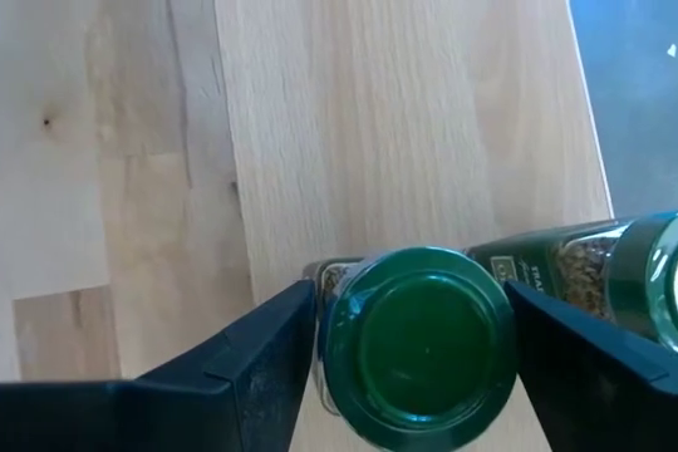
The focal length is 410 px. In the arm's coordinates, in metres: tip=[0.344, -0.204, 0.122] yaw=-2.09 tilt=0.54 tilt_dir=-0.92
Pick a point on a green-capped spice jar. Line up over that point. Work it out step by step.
Green-capped spice jar: at (418, 342)
Going straight down, the gripper lands at: (412, 296)
Gap right in the image ~ -0.005 m
Gap up in the image ~ -0.010 m
Image right, in the arm's axes = (cos(yaw), sin(yaw)) = (cos(-2.09), sin(-2.09)) = (-0.496, -0.868)
Image up, in the arm's axes = (-sin(yaw), cos(yaw)) = (0.868, -0.496)
Move = gap right * image right + gap up * image up = -0.005 * (-0.496, -0.868) + (-0.010) * (0.868, -0.496) = (-0.006, 0.009) m
Goal = tip + move = (0.344, -0.204) + (-0.006, 0.009) = (0.338, -0.195) m
Length of the move = sqrt((-0.006)**2 + 0.009**2) = 0.011 m
Already lined up (within 0.02 m)? 0.011 < 0.02, so yes
